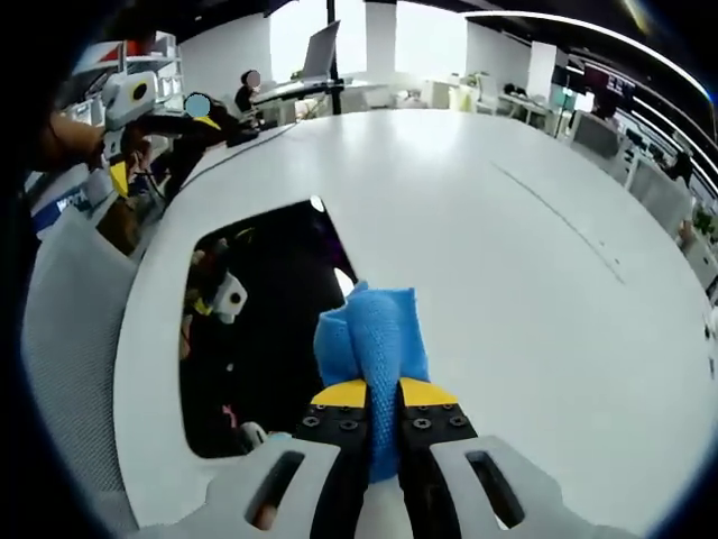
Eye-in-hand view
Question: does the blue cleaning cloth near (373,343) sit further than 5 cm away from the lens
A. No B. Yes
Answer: B

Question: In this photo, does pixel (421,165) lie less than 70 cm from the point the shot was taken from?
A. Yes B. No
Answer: A

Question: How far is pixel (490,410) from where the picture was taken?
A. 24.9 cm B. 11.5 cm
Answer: B

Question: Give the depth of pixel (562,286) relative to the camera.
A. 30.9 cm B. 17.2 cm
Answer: B

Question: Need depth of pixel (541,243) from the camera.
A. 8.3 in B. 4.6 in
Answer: A

